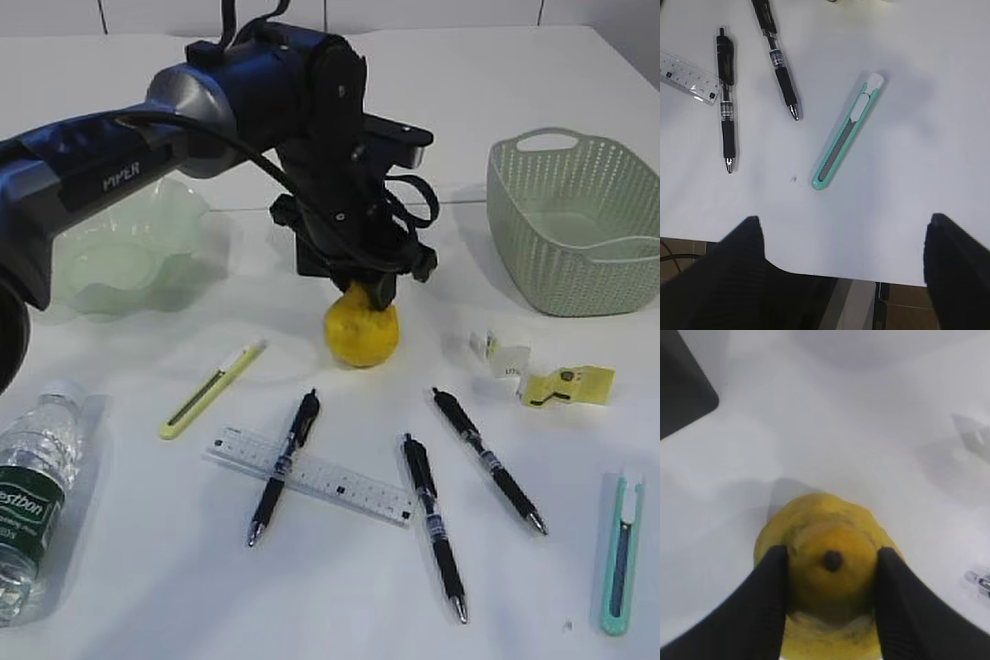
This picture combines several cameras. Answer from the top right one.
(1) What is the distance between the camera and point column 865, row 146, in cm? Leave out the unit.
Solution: 33.8
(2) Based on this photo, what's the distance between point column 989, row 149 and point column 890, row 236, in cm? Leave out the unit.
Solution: 12.6
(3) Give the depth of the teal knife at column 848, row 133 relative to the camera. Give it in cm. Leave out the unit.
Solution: 33.1
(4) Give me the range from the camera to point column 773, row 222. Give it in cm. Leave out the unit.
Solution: 36.3
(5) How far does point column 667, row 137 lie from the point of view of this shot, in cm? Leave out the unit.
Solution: 38.1
